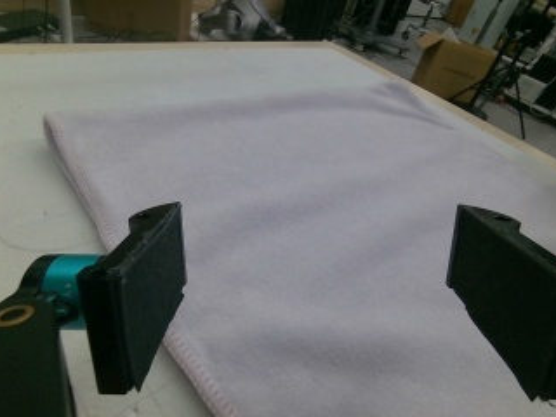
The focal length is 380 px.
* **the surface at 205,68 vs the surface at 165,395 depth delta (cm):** 24.7
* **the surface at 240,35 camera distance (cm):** 233.9
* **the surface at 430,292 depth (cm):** 21.0
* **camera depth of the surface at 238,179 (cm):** 24.8
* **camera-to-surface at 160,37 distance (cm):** 211.0
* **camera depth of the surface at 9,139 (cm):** 22.5
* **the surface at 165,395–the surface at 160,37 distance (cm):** 231.0
